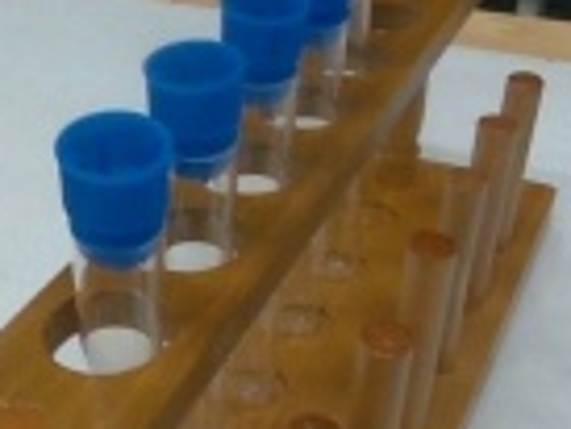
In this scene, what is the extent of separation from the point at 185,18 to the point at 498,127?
290mm

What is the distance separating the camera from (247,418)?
23.2 centimetres

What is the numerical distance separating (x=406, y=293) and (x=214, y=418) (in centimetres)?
6.4

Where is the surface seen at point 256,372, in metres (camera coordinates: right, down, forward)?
(-0.009, 0.043, 0.247)

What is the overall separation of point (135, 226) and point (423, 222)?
0.19m

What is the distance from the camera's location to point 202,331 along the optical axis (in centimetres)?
15.4

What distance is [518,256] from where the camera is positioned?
0.964ft

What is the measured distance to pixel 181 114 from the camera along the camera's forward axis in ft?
0.47

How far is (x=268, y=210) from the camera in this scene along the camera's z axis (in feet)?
0.60

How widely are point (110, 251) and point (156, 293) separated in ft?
0.05

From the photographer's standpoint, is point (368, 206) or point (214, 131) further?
point (368, 206)

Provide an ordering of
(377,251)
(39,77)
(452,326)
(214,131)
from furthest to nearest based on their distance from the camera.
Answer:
(39,77) → (377,251) → (452,326) → (214,131)

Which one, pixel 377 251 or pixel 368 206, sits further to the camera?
pixel 368 206

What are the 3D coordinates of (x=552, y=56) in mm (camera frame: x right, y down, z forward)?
(132, -80, 497)

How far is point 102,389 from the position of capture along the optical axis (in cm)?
14.1

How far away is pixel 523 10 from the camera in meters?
1.78

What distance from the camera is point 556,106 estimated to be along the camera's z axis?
0.41 m
